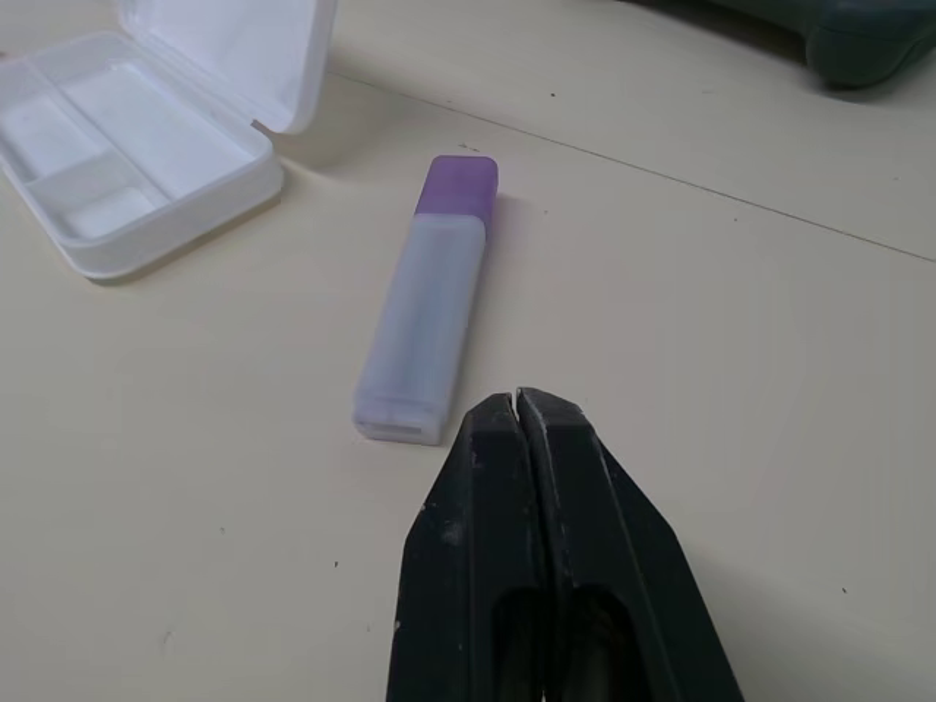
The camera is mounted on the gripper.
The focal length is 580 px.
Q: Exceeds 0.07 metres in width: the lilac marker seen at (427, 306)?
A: No
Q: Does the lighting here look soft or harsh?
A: Soft
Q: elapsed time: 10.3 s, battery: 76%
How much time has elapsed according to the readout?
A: 10.3 s
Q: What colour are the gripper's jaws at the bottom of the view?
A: Black
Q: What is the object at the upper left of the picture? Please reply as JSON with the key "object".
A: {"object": "open plastic box with compartments"}
